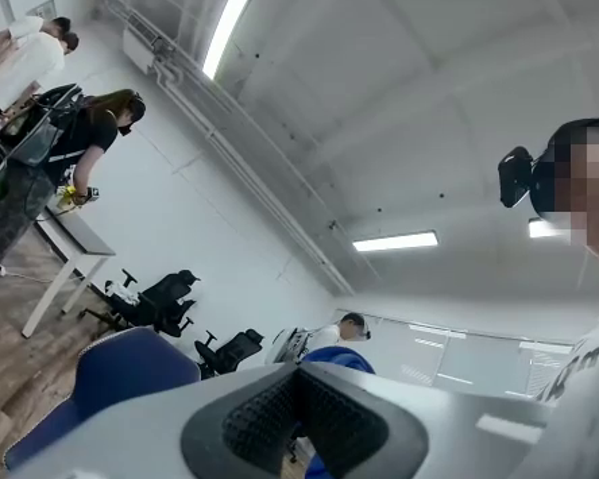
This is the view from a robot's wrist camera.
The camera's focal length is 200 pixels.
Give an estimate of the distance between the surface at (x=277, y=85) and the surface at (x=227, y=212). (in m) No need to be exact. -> 2.07 m
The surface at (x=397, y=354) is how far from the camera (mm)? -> 2373 mm
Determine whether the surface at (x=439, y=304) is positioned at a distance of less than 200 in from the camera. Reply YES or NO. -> YES
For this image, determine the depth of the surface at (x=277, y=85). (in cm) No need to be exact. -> 263 cm
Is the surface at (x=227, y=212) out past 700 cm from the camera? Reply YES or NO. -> NO
